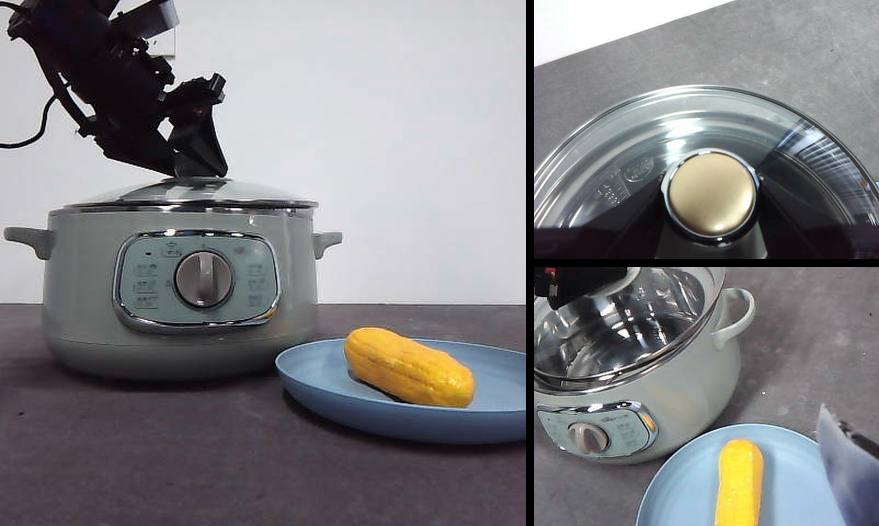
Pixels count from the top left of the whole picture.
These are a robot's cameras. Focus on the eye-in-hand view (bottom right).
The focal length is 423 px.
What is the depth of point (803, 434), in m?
0.437
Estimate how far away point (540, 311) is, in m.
0.510
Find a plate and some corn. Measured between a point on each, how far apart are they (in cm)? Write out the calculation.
Plate: pixel (671, 507), depth ≈ 41.0 cm
Corn: pixel (739, 503), depth ≈ 36.2 cm
Offset in the image plane ≈ 6.2 cm
Depth offset = 41.0 - 36.2 = 4.8 cm
Total distance = sqrt(offset in the image plane^2 + depth offset^2) = sqrt(6.2^2 + 4.8^2) = 7.8 cm
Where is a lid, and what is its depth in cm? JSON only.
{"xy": [653, 301], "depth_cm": 55.7}
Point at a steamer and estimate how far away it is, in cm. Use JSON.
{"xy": [681, 386], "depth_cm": 39.8}
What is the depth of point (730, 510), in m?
0.360
